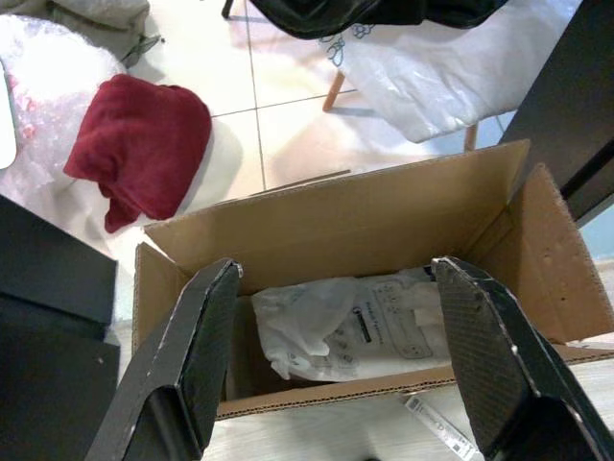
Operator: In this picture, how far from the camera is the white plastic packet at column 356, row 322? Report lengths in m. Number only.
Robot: 0.597
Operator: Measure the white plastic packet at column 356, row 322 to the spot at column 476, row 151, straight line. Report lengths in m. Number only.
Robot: 0.326
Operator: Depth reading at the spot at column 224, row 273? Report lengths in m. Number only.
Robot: 0.097
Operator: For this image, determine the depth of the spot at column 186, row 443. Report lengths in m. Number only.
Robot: 0.072
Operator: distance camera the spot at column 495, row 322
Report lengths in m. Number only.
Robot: 0.076
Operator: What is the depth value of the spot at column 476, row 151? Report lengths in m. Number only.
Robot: 0.369
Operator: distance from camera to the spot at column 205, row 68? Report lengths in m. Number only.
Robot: 1.060
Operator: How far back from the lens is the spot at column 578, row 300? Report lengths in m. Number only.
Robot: 0.351
